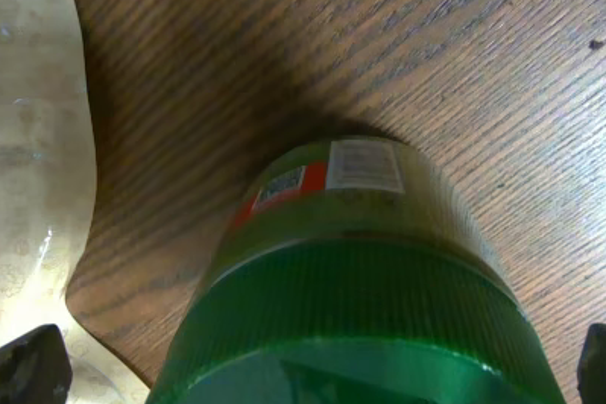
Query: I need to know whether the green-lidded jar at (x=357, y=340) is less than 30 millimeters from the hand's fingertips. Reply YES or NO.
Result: NO
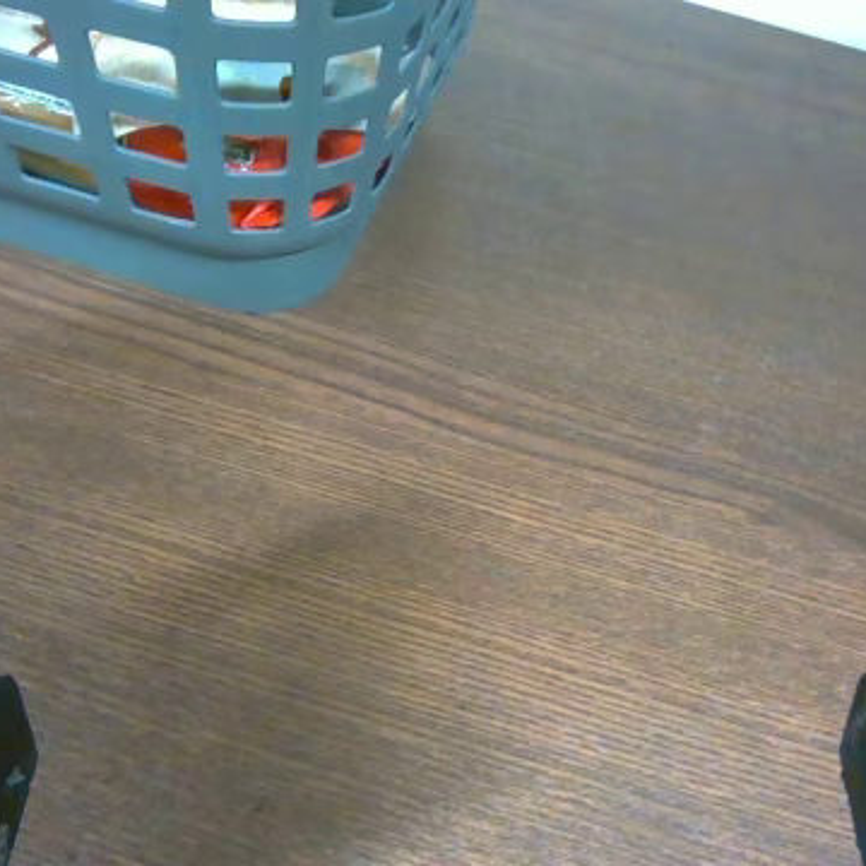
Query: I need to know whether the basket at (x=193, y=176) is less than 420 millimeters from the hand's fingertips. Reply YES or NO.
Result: YES
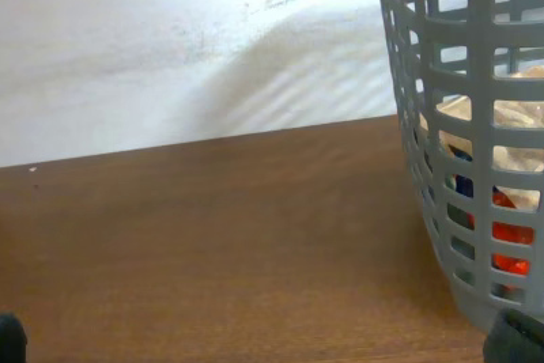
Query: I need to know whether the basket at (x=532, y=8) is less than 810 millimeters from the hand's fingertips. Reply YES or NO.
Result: YES
